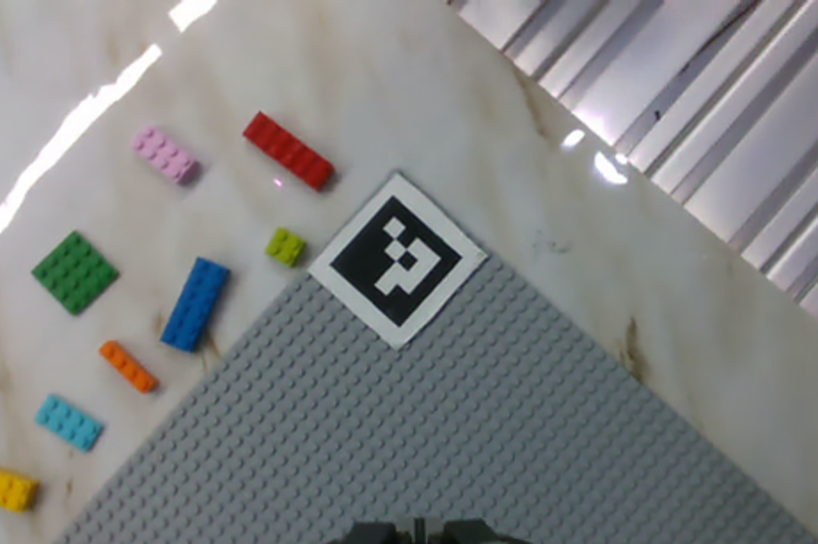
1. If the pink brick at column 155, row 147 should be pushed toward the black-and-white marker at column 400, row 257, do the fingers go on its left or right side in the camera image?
left
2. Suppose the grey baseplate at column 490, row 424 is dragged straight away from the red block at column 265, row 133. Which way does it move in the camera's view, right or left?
right
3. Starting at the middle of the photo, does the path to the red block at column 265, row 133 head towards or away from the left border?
towards
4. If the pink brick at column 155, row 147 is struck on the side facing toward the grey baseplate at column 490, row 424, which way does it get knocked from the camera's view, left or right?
left
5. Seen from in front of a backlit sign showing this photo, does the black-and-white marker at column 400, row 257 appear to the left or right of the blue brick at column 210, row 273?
right
